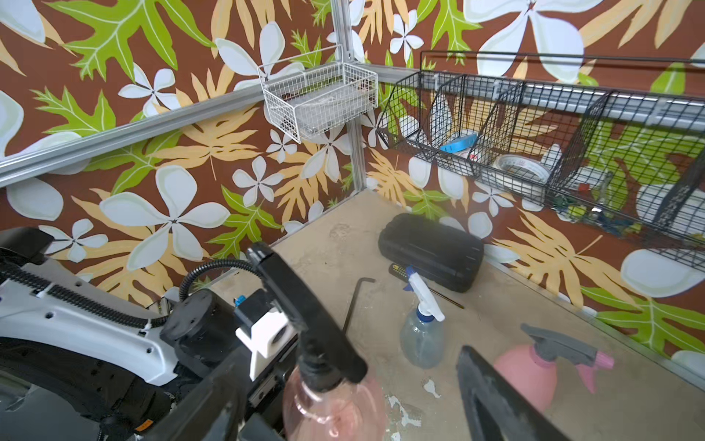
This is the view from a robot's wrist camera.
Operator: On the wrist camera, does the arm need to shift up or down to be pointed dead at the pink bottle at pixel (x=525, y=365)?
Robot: In the camera picture, the vertical way to aim at the pink bottle at pixel (x=525, y=365) is down.
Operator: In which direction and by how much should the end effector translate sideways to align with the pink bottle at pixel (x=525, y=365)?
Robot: The TCP must translate sideways to align with the pink bottle at pixel (x=525, y=365), by 25.3 centimetres to the right.
